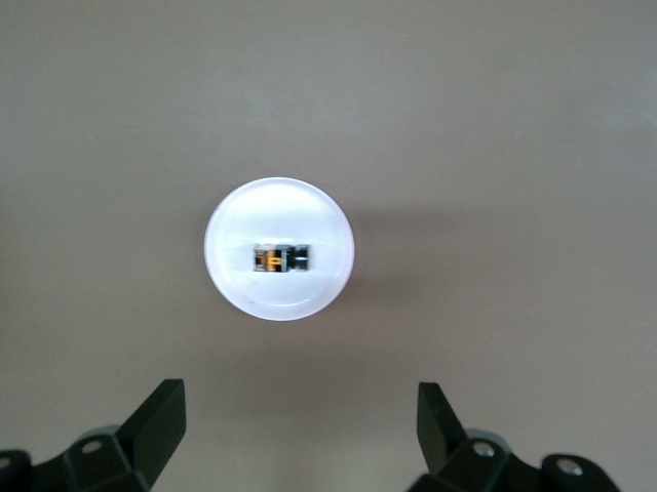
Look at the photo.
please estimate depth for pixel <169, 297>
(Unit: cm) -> 52.1 centimetres
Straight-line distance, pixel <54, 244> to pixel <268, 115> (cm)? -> 31.9 centimetres
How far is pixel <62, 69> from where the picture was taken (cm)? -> 46.3 centimetres
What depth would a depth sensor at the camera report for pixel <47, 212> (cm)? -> 49.5 centimetres
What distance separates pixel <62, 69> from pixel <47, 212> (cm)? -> 17.4 centimetres
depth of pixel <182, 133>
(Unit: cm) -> 48.2 centimetres
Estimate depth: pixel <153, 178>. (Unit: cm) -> 49.1 centimetres
